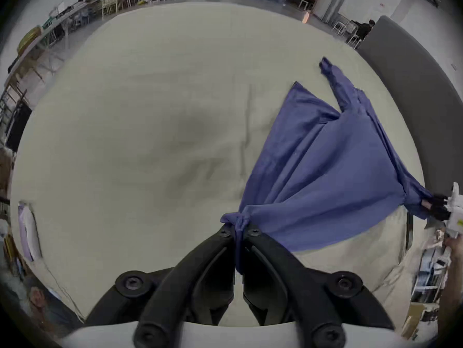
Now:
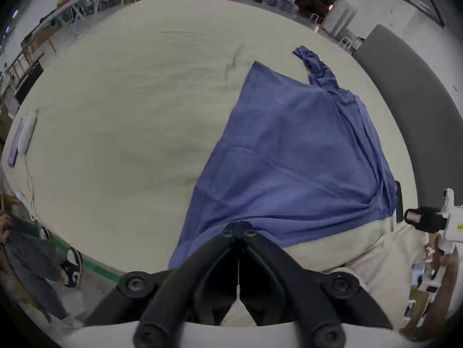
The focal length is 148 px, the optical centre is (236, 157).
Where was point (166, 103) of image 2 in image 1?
[176, 231]
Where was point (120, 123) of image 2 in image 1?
[134, 258]
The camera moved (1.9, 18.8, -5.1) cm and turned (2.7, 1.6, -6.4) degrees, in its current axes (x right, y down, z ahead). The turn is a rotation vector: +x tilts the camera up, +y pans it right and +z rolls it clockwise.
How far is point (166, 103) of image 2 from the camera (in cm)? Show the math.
In image 1: (176, 231)
Lens distortion: too large to triangulate
Depth ≈ 21.8 cm
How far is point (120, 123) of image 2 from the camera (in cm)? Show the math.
In image 1: (134, 258)
Lens distortion: too large to triangulate
Depth ≈ 18.5 cm
